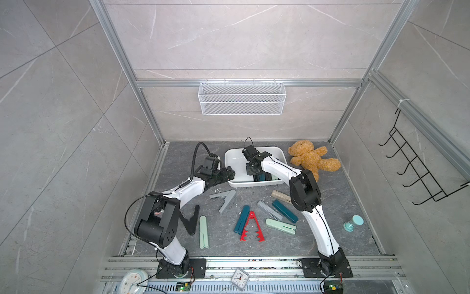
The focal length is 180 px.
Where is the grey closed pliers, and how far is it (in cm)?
(273, 212), 87.4 cm
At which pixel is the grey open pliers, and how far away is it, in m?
(228, 195), 0.948 m
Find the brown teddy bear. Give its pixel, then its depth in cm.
(303, 152), 107.7 cm
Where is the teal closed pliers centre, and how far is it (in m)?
(240, 227), 0.842 m
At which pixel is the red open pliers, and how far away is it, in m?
(252, 215), 0.875 m
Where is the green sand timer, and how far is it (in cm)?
(357, 219), 79.3 cm
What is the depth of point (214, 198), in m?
0.96
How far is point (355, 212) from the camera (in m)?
0.92
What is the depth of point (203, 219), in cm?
86.6
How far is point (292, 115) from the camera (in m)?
1.11
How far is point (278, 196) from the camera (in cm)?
93.3
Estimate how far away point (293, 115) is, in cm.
111.4
